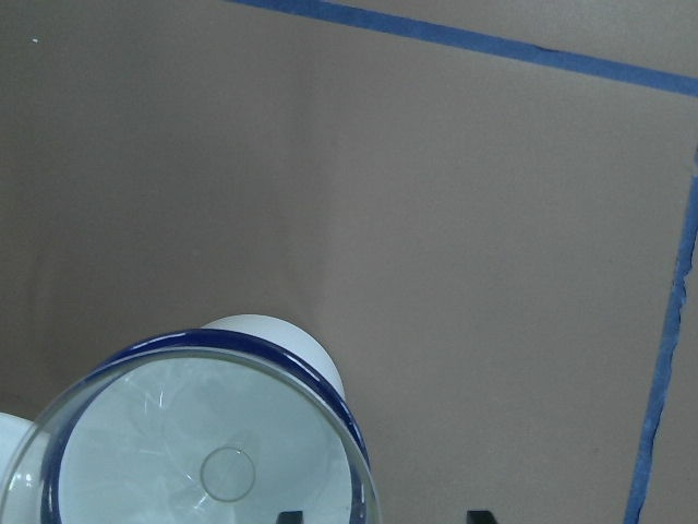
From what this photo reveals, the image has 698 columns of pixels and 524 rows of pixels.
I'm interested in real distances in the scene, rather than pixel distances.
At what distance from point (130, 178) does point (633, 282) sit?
27.0 centimetres

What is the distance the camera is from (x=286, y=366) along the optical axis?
17.4 cm

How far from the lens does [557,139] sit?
26.8 centimetres

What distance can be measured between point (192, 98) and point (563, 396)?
0.820 ft

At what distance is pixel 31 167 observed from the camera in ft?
0.846

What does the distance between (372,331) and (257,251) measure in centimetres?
7.3

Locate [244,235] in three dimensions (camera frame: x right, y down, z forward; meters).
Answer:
(-0.054, -0.015, 0.263)

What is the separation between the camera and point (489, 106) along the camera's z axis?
0.266 metres

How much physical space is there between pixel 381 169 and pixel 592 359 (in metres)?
0.152

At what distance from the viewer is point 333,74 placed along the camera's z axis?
0.262 m

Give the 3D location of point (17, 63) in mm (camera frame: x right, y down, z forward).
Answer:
(-168, -102, 256)

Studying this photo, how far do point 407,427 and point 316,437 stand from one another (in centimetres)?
10.4

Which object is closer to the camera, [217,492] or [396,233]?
[217,492]

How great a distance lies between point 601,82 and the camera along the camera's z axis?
0.268 m

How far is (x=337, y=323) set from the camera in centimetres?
26.6

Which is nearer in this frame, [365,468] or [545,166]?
[365,468]

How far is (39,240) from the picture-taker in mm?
259

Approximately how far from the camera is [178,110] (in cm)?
26.0

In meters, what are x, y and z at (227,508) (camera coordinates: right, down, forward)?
(-0.044, 0.087, 0.182)

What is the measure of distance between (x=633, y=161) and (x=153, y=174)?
0.827 ft

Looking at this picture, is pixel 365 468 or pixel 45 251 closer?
pixel 365 468
